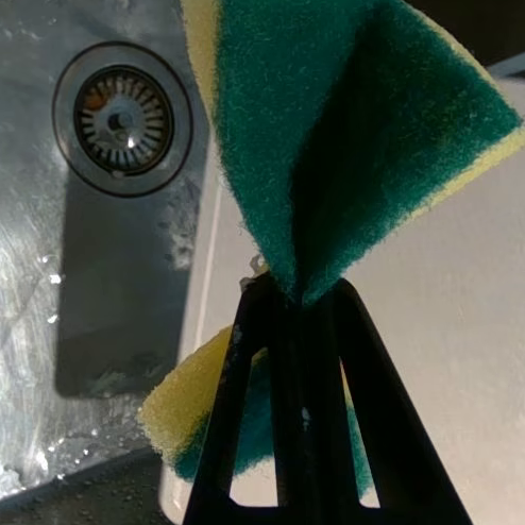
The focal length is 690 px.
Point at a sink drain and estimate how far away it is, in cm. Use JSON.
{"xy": [120, 109], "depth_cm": 50.8}
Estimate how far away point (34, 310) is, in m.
0.490
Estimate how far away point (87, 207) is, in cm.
50.3
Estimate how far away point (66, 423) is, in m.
0.511
